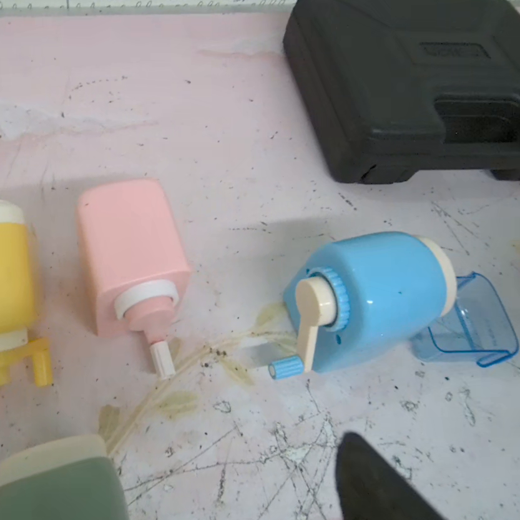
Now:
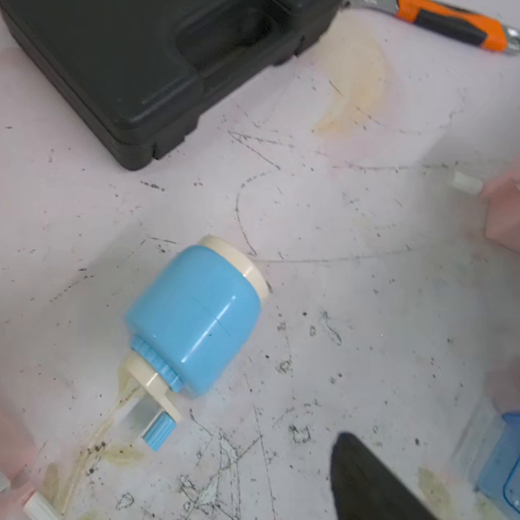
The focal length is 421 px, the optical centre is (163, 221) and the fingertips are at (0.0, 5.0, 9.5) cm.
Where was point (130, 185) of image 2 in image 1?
[328, 190]
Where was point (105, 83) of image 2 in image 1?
[364, 96]
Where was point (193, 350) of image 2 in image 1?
[379, 299]
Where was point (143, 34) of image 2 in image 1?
[409, 81]
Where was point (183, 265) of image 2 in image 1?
[392, 237]
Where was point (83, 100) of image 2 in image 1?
[333, 103]
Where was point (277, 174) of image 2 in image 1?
[464, 257]
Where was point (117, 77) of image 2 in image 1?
[376, 97]
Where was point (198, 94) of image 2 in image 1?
[437, 147]
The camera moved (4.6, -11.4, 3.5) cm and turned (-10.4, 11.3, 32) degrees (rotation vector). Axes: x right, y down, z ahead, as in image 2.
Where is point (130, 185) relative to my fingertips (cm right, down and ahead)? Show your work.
In image 1: (328, 190)
Lens distortion: small
Corrected for the turn = (328, 190) rotated by (10.4, -11.3, -32) degrees = (186, 57)
Shift in y = 57 - 185 = -128 px
Pixels from centre = 57 - 221 = -164 px
Depth = (focal length · move down - pixels from centre · move ahead) / shift = (421 · (-11.4) - (-164) · 3.5) / (-128) = (-4799.4 - (-574)) / (-128) = -4225.4 / (-128) = 33.0 cm
Right of the camera ≈ -2.6 cm
Down from the camera ≈ -2.6 cm
From the fingertips = (right, down, depth) - fingertips = (-2.6, -2.6, 33.0) - (0.0, 5.0, 9.5) = (-2.6, -7.6, 23.5) cm
Between the fingers? no
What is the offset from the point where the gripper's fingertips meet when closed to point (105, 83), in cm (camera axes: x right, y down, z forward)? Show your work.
In image 1: (364, 96)
Lens distortion: small
Corrected for the turn = (364, 96) rotated by (10.4, -11.3, -32) degrees = (168, -51)
Shift in y = -51 - 83 = -134 px
Pixels from centre = -51 - 221 = -272 px
Depth = (focal length · move down - pixels from centre · move ahead) / shift = (421 · (-11.4) - (-272) · 3.5) / (-134) = (-4799.4 - (-952)) / (-134) = -3847.4 / (-134) = 28.7 cm
Right of the camera ≈ -3.9 cm
Down from the camera ≈ -8.8 cm
From the fingertips = (right, down, depth) - fingertips = (-3.9, -8.8, 28.7) - (0.0, 5.0, 9.5) = (-3.9, -13.8, 19.2) cm
Between the fingers? no
